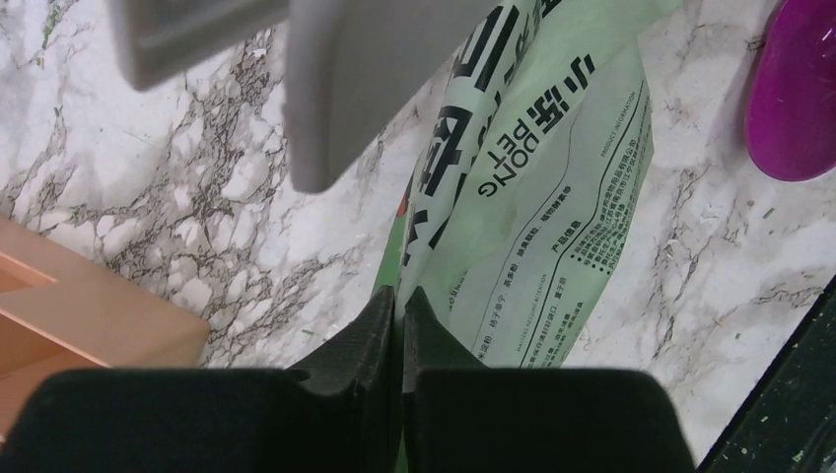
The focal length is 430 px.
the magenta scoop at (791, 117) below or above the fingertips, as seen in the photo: Above.
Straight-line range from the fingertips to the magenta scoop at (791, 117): 26 cm.
